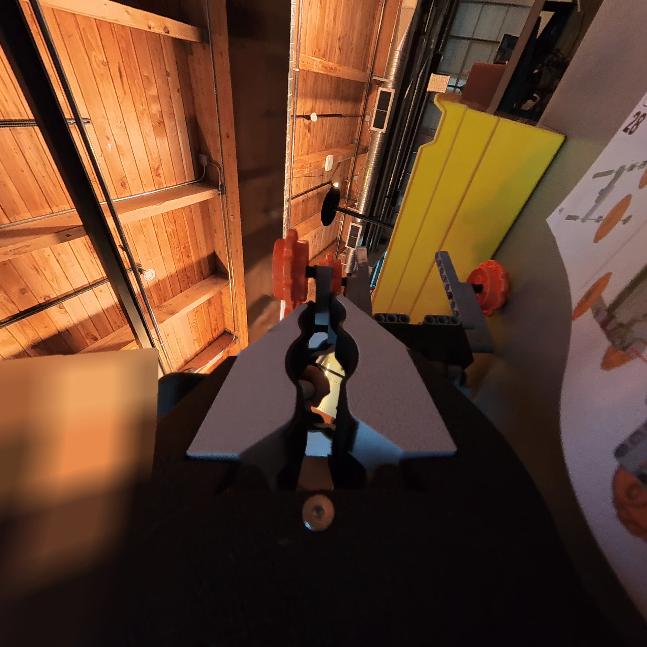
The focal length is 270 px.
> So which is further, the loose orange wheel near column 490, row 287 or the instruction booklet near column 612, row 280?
The loose orange wheel, by depth.
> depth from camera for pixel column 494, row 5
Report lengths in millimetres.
4790 millimetres from the camera.
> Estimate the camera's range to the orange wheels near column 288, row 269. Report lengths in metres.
Around 0.125 metres.
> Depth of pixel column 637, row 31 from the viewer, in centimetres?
16.1 centimetres, roughly.
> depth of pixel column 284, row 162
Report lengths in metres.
Around 2.669 metres.
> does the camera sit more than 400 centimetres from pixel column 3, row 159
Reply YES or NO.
NO
